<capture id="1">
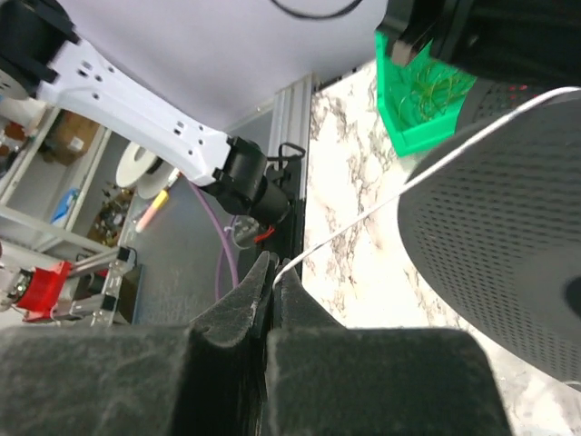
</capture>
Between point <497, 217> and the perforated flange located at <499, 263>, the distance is 3.0 cm.
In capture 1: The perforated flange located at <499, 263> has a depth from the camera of 15.2 cm.
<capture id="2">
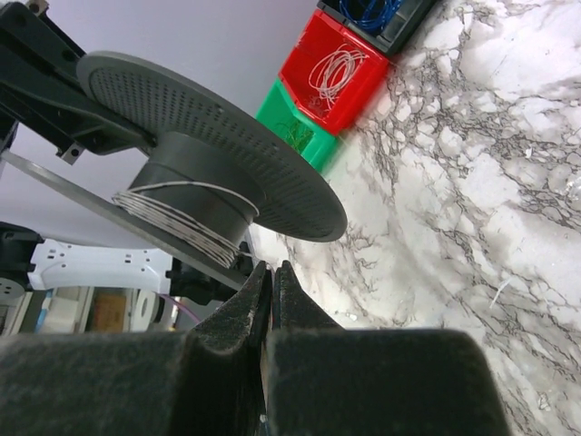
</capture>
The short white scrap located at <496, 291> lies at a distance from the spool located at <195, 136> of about 26.3 cm.
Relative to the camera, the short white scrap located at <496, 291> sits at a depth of 29.1 cm.
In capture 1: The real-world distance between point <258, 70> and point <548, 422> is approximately 66.6 cm.
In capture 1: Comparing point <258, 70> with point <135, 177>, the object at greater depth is point <135, 177>.
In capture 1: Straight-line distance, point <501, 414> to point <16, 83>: 41.9 cm.
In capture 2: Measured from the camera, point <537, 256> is 27.3 cm away.
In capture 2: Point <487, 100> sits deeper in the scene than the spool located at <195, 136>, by 13.8 cm.
